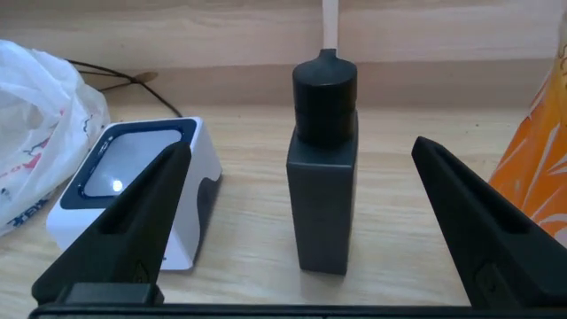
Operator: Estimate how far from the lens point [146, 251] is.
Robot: Approximately 8.1 cm.
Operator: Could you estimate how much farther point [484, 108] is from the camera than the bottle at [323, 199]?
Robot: Approximately 17.3 cm.
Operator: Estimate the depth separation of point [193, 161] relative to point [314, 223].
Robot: Approximately 5.9 cm.
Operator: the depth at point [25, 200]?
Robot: Approximately 26.8 cm.
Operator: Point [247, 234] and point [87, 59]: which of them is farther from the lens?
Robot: Point [87, 59].
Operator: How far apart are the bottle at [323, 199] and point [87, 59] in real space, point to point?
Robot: Approximately 62.1 cm.
